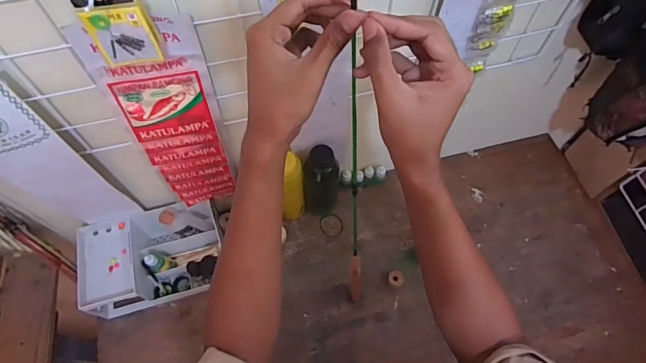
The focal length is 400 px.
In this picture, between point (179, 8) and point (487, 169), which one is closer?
point (179, 8)

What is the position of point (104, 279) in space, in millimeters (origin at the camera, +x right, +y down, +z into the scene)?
(-366, 164, 675)

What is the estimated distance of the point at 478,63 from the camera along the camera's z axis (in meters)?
0.58

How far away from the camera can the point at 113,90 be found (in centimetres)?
45.5

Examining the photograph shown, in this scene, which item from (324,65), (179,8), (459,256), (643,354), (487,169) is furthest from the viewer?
(487,169)

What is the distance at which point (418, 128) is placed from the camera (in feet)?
1.02

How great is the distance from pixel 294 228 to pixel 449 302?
468 millimetres

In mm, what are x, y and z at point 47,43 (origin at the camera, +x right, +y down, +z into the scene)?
(-272, -136, 399)

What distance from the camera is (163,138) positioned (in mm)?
527

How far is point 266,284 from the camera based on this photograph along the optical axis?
37.7cm

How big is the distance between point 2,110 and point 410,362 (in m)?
0.67

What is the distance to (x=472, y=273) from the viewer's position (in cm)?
37.1

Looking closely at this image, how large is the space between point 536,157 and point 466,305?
0.64m

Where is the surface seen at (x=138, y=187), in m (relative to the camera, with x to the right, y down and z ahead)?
(-0.326, 0.010, 0.712)

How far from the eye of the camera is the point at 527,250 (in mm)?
790

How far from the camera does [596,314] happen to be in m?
0.74

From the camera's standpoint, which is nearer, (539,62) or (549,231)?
(539,62)

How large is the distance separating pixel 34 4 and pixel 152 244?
0.49m

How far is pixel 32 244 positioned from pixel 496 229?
0.82 m

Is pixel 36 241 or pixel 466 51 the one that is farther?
pixel 36 241

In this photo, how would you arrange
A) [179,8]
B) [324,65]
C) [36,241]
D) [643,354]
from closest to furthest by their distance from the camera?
1. [324,65]
2. [179,8]
3. [36,241]
4. [643,354]

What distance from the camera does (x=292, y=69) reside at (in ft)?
1.01

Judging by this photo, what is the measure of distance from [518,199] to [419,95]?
25.27 inches
